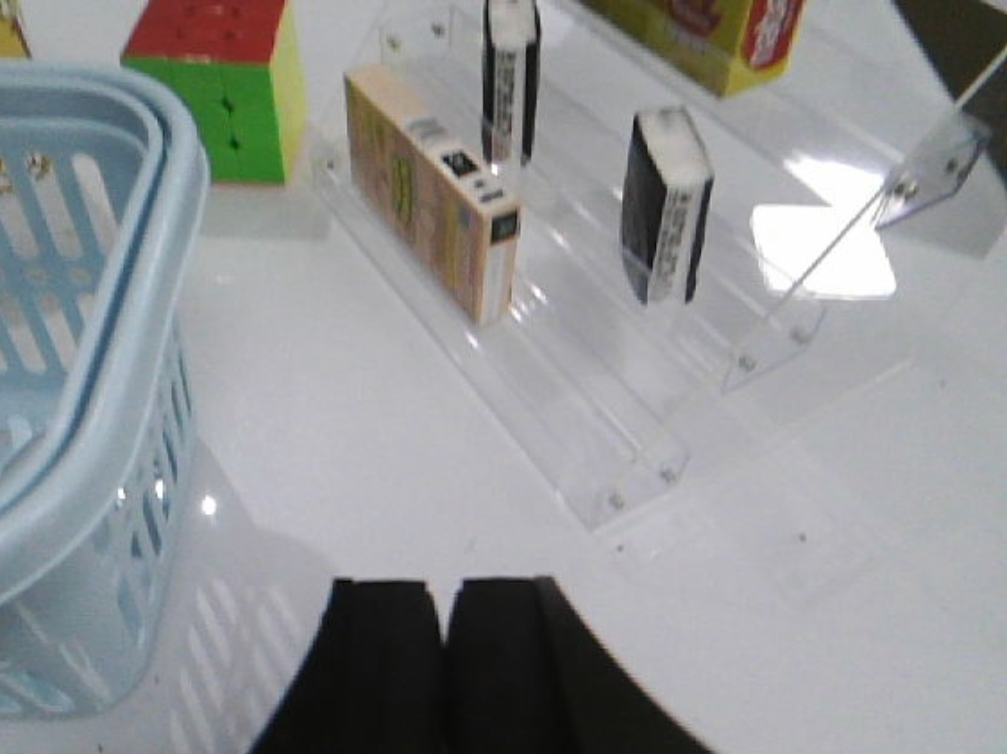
Prompt: How long is the tissue at (666, 204), as best you can tell? Answer in cm. Number only.
Response: 8.5

Prompt: Let me know the depth of the tissue at (666, 204). Answer in cm. Number only.
Response: 36.6

Prompt: Could you work out the distance between the beige box at (431, 188) and the coloured cube at (222, 81)? Answer in cm. Number only.
Response: 15.2

